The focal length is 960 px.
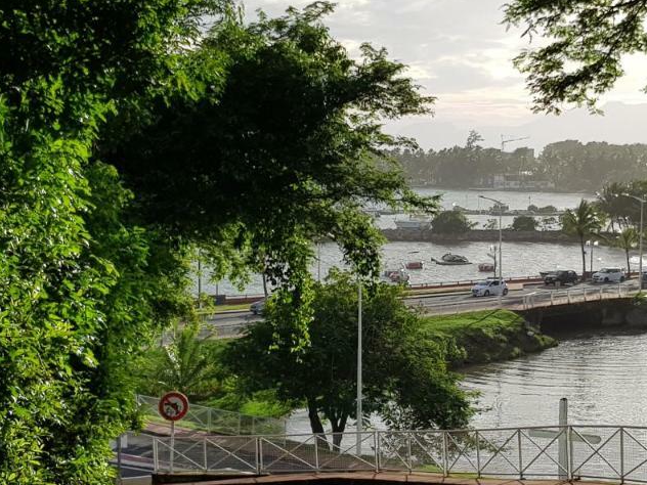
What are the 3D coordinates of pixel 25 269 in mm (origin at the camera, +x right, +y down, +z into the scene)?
(-2533, 231, 8472)

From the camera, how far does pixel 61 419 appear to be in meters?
9.52

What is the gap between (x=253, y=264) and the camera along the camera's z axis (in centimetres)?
1812

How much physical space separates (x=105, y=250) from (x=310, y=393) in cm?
3164

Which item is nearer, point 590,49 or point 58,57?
point 58,57

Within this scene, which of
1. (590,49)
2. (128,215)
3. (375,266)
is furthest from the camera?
(375,266)

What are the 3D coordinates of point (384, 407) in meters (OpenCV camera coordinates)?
(2.67, 7.19, 41.72)

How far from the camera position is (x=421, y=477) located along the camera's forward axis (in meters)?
18.3

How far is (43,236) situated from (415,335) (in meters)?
35.0

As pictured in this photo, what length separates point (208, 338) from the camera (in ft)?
182

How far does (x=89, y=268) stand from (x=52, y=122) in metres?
1.74

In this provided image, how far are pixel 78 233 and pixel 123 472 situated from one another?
2385 centimetres

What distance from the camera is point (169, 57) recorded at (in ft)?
30.6

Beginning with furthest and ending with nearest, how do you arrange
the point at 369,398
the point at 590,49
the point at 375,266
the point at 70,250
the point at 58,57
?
the point at 369,398 > the point at 375,266 > the point at 590,49 > the point at 70,250 > the point at 58,57

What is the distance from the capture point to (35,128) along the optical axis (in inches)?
321

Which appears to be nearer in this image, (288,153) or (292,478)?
(288,153)

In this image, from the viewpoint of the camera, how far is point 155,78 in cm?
949

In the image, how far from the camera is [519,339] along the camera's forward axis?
76563 millimetres

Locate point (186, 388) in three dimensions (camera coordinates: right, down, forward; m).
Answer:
(-6.95, 7.49, 50.17)

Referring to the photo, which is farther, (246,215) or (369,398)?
(369,398)

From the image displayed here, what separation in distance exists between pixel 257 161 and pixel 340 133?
1.54m

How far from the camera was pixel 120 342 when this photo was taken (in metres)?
11.5

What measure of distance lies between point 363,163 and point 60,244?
8724mm
